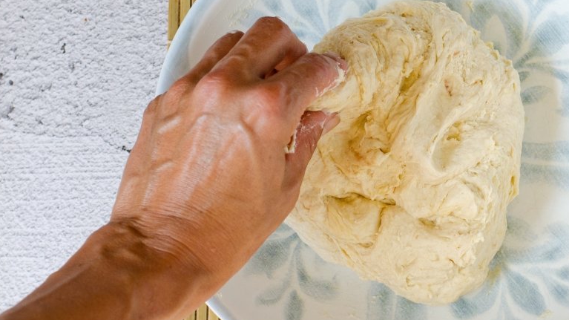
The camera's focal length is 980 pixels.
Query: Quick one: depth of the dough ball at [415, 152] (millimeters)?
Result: Somewhere near 437 millimeters.
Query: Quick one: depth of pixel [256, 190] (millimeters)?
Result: Somewhere near 370 millimeters.
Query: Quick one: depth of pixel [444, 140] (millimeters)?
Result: Somewhere near 453 millimeters.
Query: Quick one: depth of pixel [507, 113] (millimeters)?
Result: Somewhere near 456 millimeters.
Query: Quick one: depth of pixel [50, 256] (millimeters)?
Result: Somewhere near 540 millimeters.
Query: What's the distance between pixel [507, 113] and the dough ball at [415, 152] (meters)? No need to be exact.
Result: Estimated: 0.05 meters.
